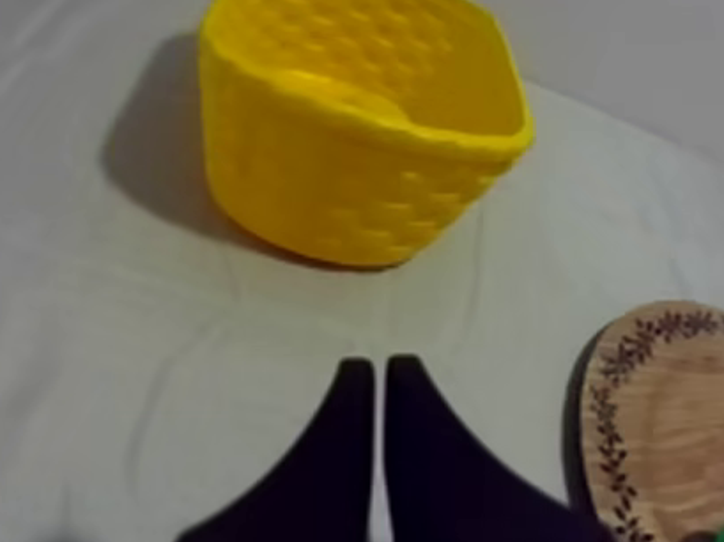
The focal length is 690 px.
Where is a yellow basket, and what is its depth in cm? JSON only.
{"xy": [372, 147], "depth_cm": 32.6}
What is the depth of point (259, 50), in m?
0.493
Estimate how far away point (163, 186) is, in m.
0.412
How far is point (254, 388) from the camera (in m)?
0.327
